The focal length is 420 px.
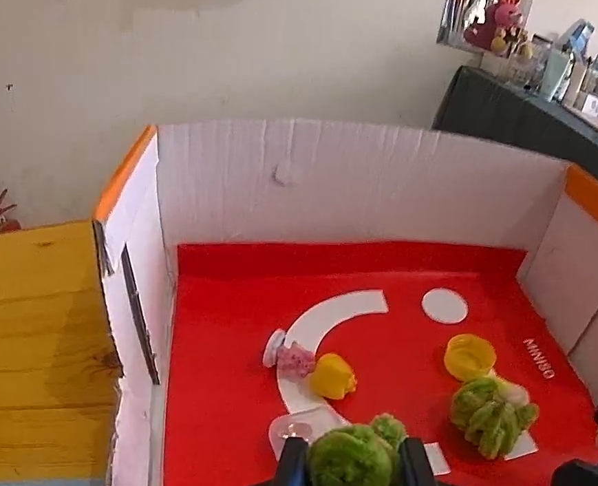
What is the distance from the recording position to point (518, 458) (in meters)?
0.174

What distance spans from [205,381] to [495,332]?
0.622 feet

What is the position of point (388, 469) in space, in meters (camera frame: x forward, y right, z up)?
(0.093, 0.022, -0.056)

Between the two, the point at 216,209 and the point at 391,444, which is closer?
the point at 391,444

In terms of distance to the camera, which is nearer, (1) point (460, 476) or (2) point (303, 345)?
(1) point (460, 476)

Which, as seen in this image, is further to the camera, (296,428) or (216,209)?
(216,209)

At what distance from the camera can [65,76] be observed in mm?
990

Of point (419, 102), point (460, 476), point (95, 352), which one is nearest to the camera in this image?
point (460, 476)

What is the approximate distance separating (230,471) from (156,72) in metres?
1.127

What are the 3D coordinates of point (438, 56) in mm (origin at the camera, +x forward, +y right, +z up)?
(1179, 399, 600)

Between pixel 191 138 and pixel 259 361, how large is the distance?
0.132m

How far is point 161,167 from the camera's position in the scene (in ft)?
0.775

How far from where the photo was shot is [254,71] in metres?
1.121

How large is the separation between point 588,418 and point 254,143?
259 millimetres

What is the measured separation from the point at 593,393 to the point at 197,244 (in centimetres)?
27.9

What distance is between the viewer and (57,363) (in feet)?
0.732

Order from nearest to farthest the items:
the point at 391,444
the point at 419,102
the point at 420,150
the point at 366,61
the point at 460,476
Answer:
1. the point at 391,444
2. the point at 460,476
3. the point at 420,150
4. the point at 366,61
5. the point at 419,102

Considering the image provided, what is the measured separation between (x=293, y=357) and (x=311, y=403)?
2.6cm

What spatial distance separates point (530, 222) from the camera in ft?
0.929

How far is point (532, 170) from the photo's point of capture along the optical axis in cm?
26.2

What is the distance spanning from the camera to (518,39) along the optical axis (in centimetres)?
104.6

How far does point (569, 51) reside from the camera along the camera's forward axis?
3.701 feet

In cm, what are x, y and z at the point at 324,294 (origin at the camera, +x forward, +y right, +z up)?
(27.6, 1.7, -3.4)
